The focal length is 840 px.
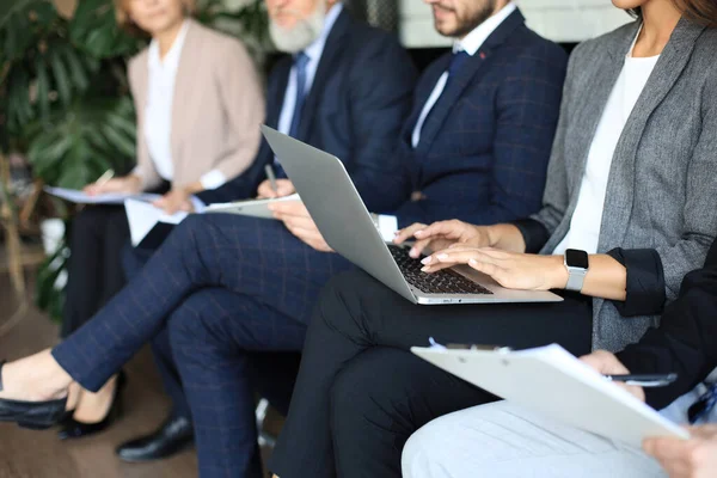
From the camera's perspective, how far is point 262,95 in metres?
2.62

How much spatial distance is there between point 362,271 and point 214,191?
1062mm

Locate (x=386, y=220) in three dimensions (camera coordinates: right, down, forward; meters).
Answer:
(0.06, -0.04, 1.80)

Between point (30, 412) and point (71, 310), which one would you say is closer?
point (30, 412)

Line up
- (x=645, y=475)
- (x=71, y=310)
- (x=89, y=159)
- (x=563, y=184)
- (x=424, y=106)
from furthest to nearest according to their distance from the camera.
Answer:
(x=89, y=159) → (x=71, y=310) → (x=424, y=106) → (x=563, y=184) → (x=645, y=475)

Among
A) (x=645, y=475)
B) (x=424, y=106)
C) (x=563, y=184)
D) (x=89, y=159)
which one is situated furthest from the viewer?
(x=89, y=159)

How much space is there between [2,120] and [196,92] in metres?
1.23

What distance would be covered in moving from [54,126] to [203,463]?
1.70 metres

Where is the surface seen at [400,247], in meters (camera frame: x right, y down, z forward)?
(0.08, 0.02, 1.65)

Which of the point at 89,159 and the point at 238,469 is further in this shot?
the point at 89,159

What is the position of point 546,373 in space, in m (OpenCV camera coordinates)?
(0.20, 0.14, 0.88)

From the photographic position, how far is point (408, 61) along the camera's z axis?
227cm

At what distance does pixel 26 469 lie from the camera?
6.93 ft

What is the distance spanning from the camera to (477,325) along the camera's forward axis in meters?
1.35

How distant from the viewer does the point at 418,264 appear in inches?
59.9

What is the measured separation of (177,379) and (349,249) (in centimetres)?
100

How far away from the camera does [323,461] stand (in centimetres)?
141

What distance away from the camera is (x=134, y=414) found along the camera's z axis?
7.95ft

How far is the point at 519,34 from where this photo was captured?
74.7 inches

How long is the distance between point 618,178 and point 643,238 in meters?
0.11

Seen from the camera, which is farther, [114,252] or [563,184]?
[114,252]

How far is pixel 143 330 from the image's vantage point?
1.82m

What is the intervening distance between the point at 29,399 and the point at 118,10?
60.6 inches
